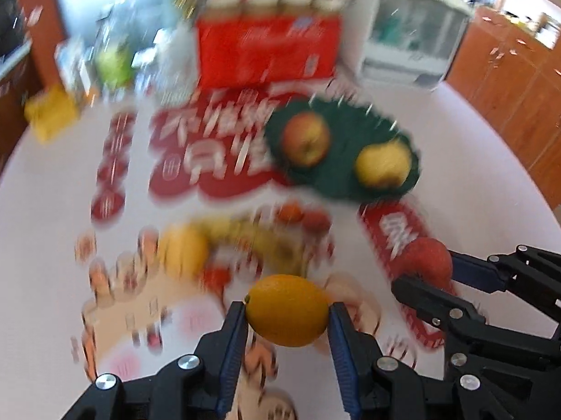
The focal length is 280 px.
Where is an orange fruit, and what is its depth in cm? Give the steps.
Position in the image: (286, 308)
Edges: (245, 308), (328, 312)
Size in pixels = sqrt((328 - 245)^2 + (312 - 308)^2) = 83 px
True size: about 3.4 cm
Depth = focal length * true size / size in pixels = 280 * 3.4 / 83 = 11.5 cm
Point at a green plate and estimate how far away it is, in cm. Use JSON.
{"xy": [357, 127], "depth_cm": 43.2}
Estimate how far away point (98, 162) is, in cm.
36.4
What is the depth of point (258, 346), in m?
0.259
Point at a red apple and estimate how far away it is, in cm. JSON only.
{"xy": [306, 135], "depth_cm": 33.3}
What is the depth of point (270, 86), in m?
0.498
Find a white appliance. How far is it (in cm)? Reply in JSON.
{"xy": [405, 22], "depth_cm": 41.3}
